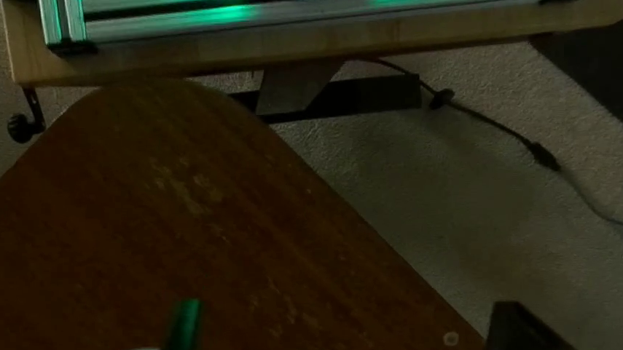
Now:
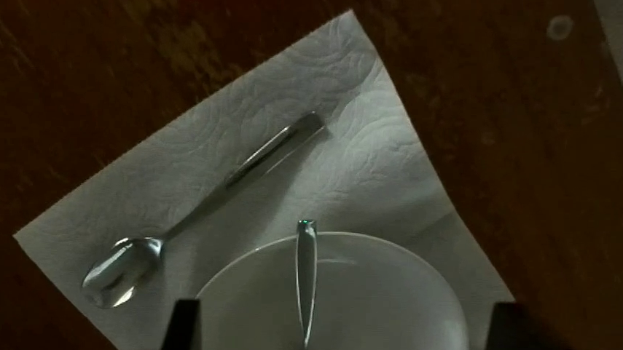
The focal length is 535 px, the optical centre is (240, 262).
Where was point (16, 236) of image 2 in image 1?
out of view
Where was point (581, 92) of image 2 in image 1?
out of view
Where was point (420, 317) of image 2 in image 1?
out of view
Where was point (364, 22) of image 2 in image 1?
out of view
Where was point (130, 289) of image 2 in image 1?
out of view
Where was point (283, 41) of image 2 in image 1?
out of view
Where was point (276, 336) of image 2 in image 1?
out of view
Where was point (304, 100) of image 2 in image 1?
out of view
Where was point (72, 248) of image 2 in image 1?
out of view
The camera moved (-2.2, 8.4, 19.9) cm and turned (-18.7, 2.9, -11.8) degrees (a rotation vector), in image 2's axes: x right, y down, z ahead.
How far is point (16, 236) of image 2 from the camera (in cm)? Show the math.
Match in image 1: out of view, so can't triangulate
Depth: about 38.8 cm
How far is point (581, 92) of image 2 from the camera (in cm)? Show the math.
Match in image 1: out of view, so can't triangulate
Depth: about 34.3 cm
